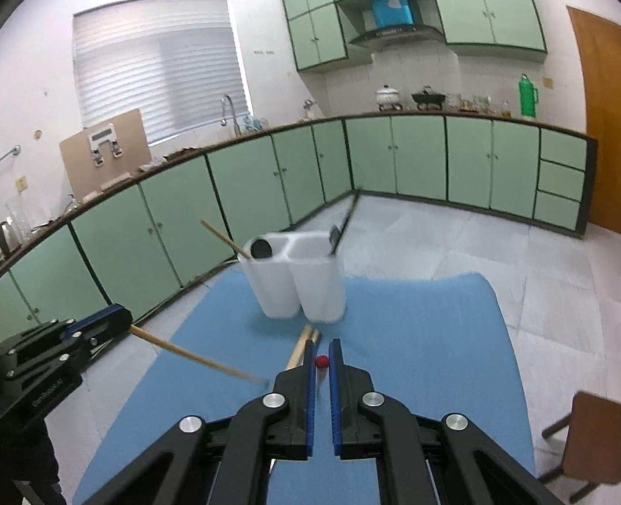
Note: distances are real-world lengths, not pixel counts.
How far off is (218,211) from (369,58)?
217.4 centimetres

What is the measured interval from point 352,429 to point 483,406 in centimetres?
28.2

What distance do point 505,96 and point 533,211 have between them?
106.7cm

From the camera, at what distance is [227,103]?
1901mm

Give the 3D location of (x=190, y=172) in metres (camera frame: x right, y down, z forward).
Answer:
(-0.695, -0.472, 1.407)

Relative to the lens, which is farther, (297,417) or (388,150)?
(388,150)

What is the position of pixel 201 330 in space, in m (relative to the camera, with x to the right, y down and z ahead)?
(-0.201, 0.139, 0.453)

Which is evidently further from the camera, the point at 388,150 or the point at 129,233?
the point at 388,150

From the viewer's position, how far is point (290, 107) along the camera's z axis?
2.48m

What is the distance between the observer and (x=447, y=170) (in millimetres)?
1862

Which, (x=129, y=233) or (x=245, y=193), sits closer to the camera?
(x=129, y=233)

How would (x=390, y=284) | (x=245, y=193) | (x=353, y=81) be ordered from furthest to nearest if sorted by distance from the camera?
1. (x=353, y=81)
2. (x=245, y=193)
3. (x=390, y=284)

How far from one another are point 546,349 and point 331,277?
1.01 m

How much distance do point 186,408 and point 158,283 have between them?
1.30m

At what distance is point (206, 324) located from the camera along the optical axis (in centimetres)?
46.3

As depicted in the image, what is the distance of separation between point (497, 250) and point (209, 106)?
2.35m

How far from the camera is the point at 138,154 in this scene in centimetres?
131.4

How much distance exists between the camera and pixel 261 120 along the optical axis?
7.296ft

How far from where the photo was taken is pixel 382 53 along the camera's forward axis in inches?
84.17

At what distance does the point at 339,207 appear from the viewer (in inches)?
92.66

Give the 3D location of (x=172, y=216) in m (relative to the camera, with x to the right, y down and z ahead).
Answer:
(-0.786, -0.217, 1.385)

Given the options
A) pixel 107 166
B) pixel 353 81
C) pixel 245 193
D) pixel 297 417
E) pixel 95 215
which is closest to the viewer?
pixel 297 417

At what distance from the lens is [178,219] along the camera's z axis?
1.42 meters
